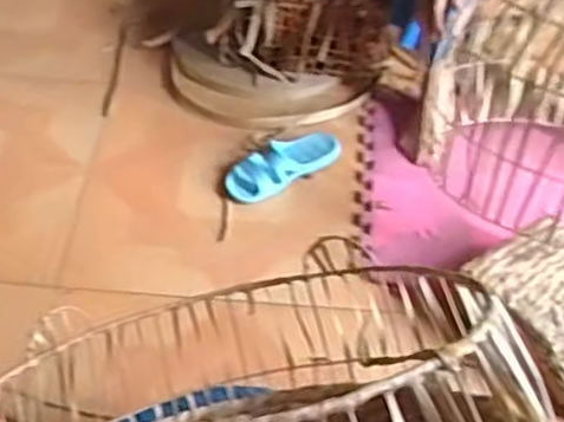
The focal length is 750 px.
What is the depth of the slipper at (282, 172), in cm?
150.7
